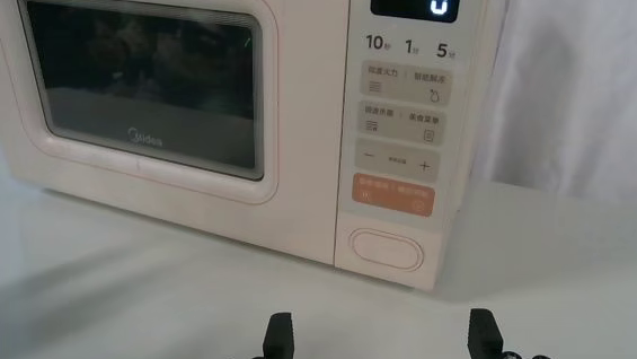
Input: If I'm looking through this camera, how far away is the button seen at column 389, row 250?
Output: Somewhere near 33.3 cm.
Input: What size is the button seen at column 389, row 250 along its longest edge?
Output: Somewhere around 5.5 cm.
